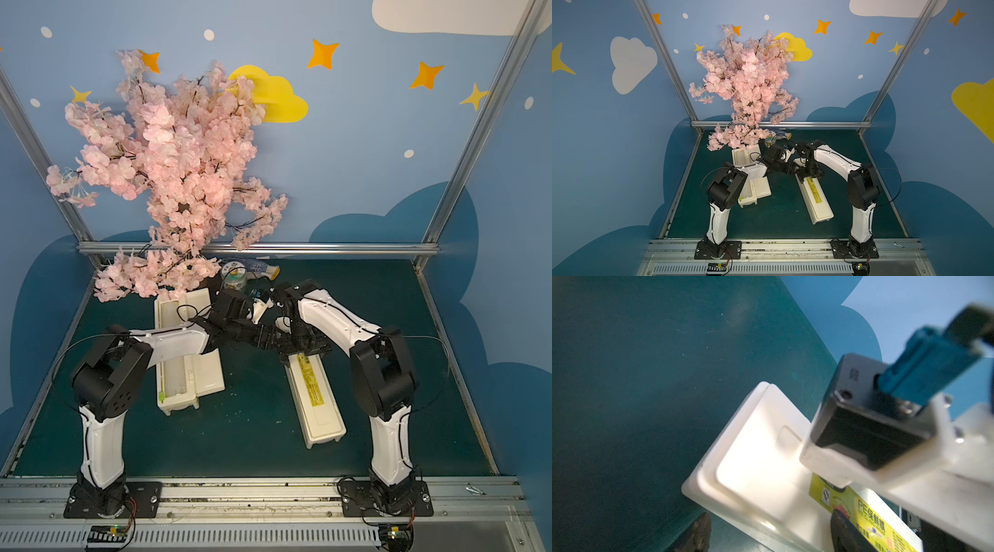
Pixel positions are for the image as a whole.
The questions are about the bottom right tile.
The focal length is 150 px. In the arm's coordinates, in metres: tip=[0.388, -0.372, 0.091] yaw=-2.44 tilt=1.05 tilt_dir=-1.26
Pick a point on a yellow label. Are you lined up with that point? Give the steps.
Yellow label: at (868, 515)
Going straight down, the gripper lands at: (770, 512)
Error right in the picture ≈ 0.080 m
Error up in the picture ≈ -0.003 m
Picture right, in the arm's axes = (cos(yaw), sin(yaw)) = (cos(-2.44), sin(-2.44)) = (-0.764, -0.645)
Picture up, in the arm's axes = (-sin(yaw), cos(yaw)) = (0.645, -0.764)
Move = error right × picture right + error up × picture up = 0.080 × (-0.764, -0.645) + (-0.003) × (0.645, -0.764) = (-0.063, -0.049) m
Target = tip + move = (0.388, -0.372) + (-0.063, -0.049) = (0.325, -0.421) m
Length of the move = √((-0.063)² + (-0.049)²) = 0.080 m
Lined up (within 0.02 m)? 0.080 ≥ 0.02, so no
